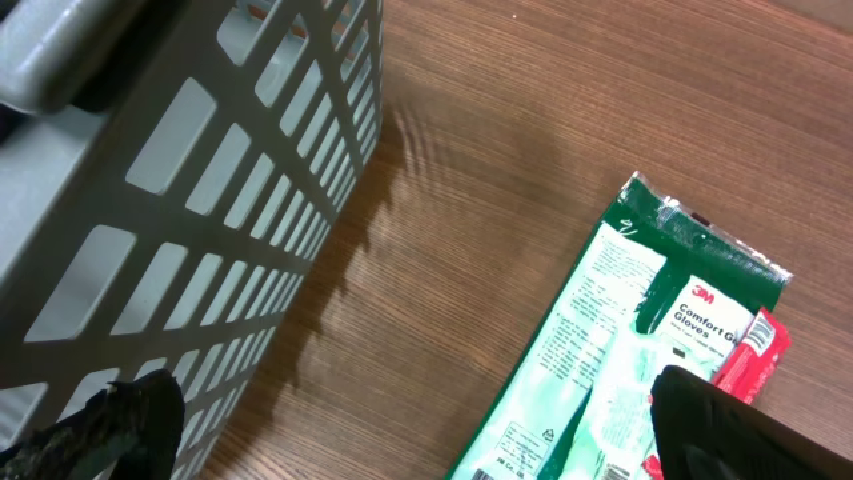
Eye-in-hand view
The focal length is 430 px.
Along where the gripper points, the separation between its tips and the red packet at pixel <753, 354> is 0.159 meters.
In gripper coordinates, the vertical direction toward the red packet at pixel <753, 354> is down.
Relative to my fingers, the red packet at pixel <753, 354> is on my right.
